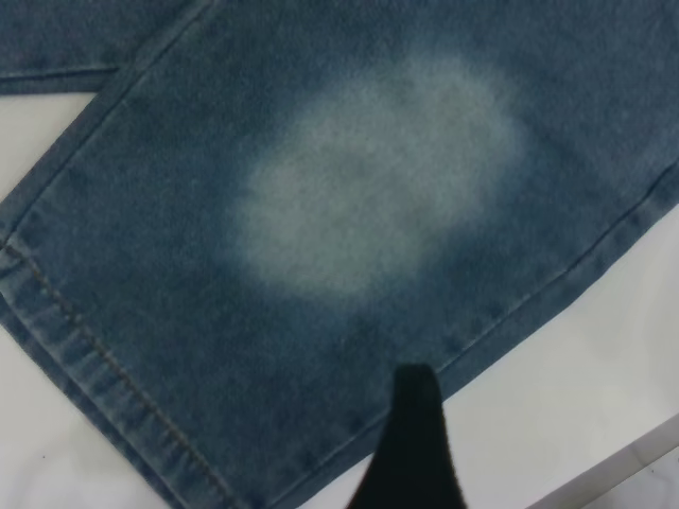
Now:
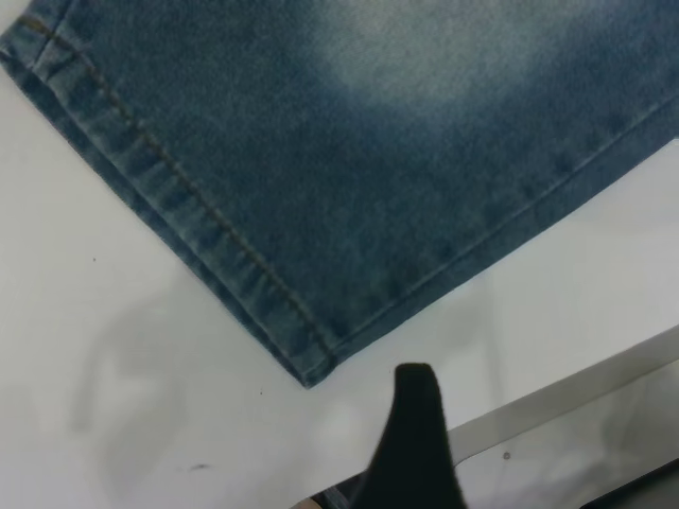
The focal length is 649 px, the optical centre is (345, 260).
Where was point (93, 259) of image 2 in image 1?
[24, 441]
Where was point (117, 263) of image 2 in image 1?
[46, 445]
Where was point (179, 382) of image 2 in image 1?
out of view
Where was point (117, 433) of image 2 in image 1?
out of view
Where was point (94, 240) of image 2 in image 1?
[26, 423]
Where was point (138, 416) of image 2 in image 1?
out of view
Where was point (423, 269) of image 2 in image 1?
[335, 441]
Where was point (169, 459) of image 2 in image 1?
out of view
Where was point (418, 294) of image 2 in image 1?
[331, 464]
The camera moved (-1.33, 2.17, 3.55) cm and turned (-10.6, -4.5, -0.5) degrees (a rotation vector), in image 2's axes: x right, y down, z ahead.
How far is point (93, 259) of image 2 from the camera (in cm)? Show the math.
Match in image 1: (24, 441)
Lens distortion: small
With the camera's turn undone = (24, 441) rotated by (10.6, 4.5, 0.5) degrees = (93, 310)
Disparity in y = 310 - 259 = 51 px
Pixels from centre = 310 - 260 = 50 px
Depth = (focal length * move down - pixels from centre * move ahead) / disparity = (649 * 2.17 - 50 * 3.55) / 51 = (1408.33 - 177.5) / 51 = 1230.83 / 51 = 24.1 cm
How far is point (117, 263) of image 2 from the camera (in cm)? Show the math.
Match in image 1: (46, 445)
Lens distortion: small
With the camera's turn undone = (46, 445) rotated by (10.6, 4.5, 0.5) degrees = (114, 314)
Disparity in y = 314 - 263 = 51 px
Pixels from centre = 314 - 260 = 54 px
Depth = (focal length * move down - pixels from centre * move ahead) / disparity = (649 * 2.17 - 54 * 3.55) / 51 = (1408.33 - 191.7) / 51 = 1216.63 / 51 = 23.9 cm
